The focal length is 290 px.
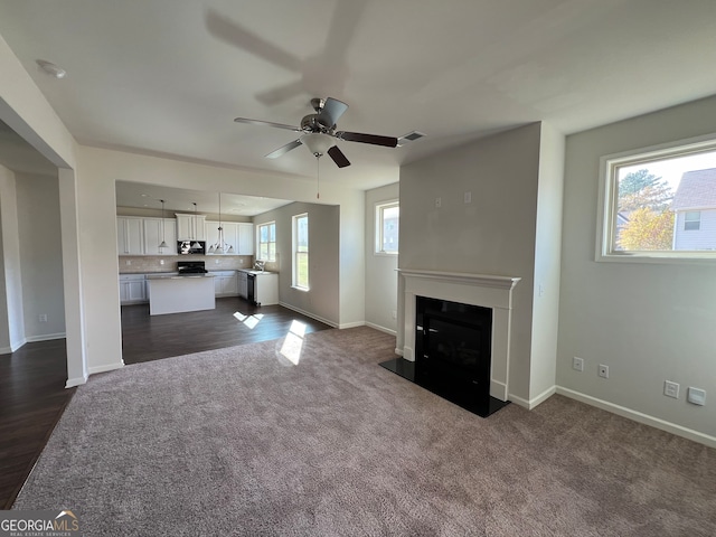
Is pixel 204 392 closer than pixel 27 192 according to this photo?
Yes

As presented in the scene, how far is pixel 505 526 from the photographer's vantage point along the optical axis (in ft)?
5.12

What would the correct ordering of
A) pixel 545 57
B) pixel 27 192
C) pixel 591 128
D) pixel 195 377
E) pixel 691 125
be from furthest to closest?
pixel 27 192 > pixel 195 377 > pixel 591 128 > pixel 691 125 > pixel 545 57

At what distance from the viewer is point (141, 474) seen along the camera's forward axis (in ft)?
6.23

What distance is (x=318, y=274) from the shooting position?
609cm

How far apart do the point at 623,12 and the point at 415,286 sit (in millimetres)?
2792

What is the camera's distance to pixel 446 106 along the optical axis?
2.38 metres

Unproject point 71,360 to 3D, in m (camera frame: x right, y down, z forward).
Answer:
(-3.05, 0.98, 3.11)

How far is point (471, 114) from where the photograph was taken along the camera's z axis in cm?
251

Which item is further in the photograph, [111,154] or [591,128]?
[111,154]

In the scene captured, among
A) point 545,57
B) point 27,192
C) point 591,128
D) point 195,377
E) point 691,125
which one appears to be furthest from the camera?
point 27,192

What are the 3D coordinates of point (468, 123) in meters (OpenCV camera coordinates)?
(1.01, -1.33, 2.68)

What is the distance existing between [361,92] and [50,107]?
8.32ft

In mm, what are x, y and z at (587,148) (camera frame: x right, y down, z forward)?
(2185, -1143, 2777)

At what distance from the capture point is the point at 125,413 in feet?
8.55

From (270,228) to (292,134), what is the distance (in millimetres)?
5858

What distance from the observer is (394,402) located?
2.83 metres

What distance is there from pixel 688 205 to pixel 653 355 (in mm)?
1255

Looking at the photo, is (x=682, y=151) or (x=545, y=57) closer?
(x=545, y=57)

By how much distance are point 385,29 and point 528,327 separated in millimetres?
2603

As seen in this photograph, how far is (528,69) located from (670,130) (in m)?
1.49

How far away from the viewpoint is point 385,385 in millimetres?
3182

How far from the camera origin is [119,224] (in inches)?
290
